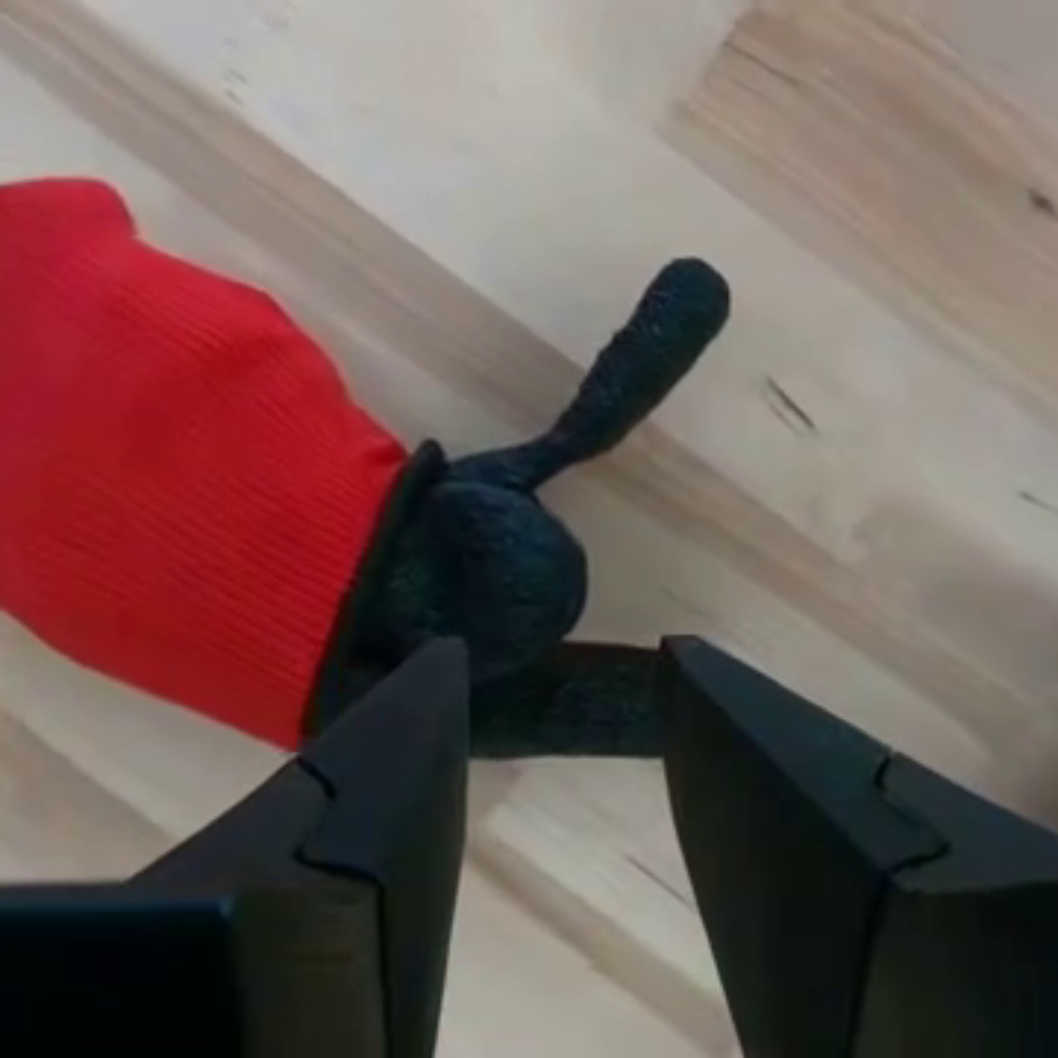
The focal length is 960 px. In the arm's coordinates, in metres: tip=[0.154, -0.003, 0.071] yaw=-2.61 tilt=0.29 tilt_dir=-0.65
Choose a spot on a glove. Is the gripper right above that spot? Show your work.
Glove: pixel (139, 471)
Going straight down, the gripper lands at: (593, 583)
Gap right in the picture: about -0.068 m
Gap up in the picture: about 0.024 m
Picture right, in the arm's axes = (cos(yaw), sin(yaw)) = (cos(-2.61), sin(-2.61)) = (-0.862, -0.507)
Picture up, in the arm's axes = (-sin(yaw), cos(yaw)) = (0.507, -0.862)
Move = gap right * picture right + gap up * picture up = -0.068 * (-0.862, -0.507) + 0.024 * (0.507, -0.862) = (0.071, 0.014) m
Goal = tip + move = (0.154, -0.003) + (0.071, 0.014) = (0.225, 0.011) m
Length of the move = sqrt(0.071^2 + 0.014^2) = 0.072 m
Lined up (within 0.02 m)? 0.072 >= 0.02, so no
